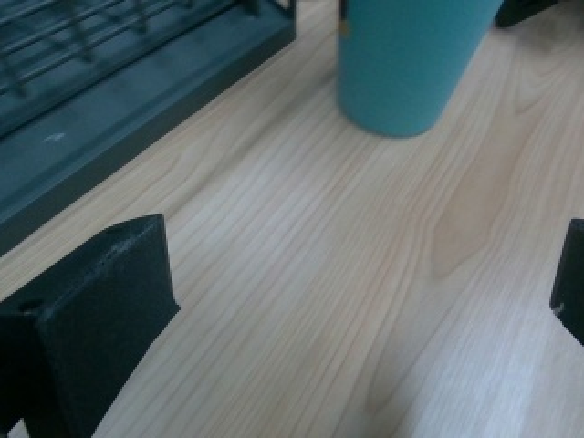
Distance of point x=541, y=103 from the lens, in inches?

8.9

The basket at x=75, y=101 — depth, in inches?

7.1

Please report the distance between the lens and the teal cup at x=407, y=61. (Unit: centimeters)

16.5

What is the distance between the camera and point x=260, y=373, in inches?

5.4

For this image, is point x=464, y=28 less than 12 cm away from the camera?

nope

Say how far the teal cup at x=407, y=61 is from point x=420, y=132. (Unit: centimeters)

4.9

